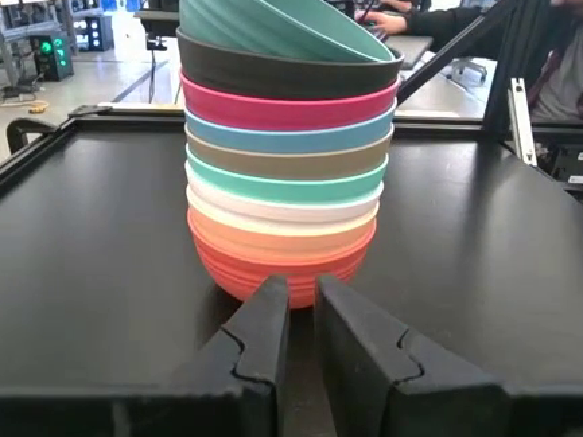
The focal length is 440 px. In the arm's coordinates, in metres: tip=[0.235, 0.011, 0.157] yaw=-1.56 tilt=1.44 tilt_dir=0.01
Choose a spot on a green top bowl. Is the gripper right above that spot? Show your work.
Green top bowl: at (279, 23)
Spot straight below the gripper: below the picture
Offset right in the picture ≈ -0.002 m
Offset up in the picture ≈ 0.155 m
Picture right, in the arm's axes = (cos(yaw), sin(yaw)) = (cos(-1.56), sin(-1.56)) = (0.011, -1.000)
Picture up, in the arm's axes = (-sin(yaw), cos(yaw)) = (1.000, 0.011)
Move = offset right × picture right + offset up × picture up = -0.002 × (0.011, -1.000) + 0.155 × (1.000, 0.011) = (0.155, 0.004) m
Goal = tip + move = (0.235, 0.011) + (0.155, 0.004) = (0.390, 0.015) m
Distance to move = √(0.155² + 0.004²) = 0.155 m
Lined up (within 0.02 m)? 0.155 ≥ 0.02, so no
